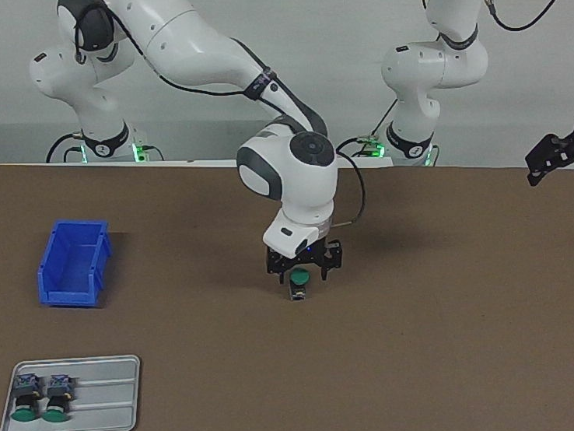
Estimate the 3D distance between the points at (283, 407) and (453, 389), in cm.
32.3
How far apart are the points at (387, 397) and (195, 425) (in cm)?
35.9
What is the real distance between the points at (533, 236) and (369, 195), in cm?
39.1
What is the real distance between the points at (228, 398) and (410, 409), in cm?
33.6
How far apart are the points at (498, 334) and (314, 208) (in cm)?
49.8
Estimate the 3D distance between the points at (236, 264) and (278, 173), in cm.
34.9
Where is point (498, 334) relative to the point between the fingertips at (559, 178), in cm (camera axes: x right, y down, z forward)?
-0.4, 28.4, 18.9
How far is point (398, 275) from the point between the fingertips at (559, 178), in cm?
36.6
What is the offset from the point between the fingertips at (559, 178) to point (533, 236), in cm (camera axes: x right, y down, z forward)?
16.0, 7.6, 34.8
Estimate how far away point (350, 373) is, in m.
0.92
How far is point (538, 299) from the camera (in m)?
1.02
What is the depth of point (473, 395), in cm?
89.4
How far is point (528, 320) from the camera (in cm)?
99.1
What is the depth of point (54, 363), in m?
0.92
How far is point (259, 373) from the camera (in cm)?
91.9
